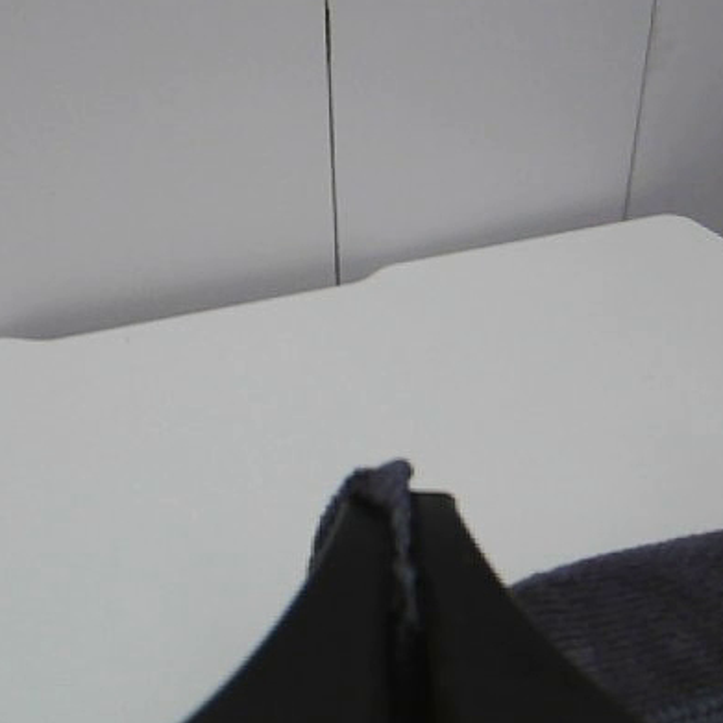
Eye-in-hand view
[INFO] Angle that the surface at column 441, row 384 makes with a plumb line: 90°
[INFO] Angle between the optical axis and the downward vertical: 58°
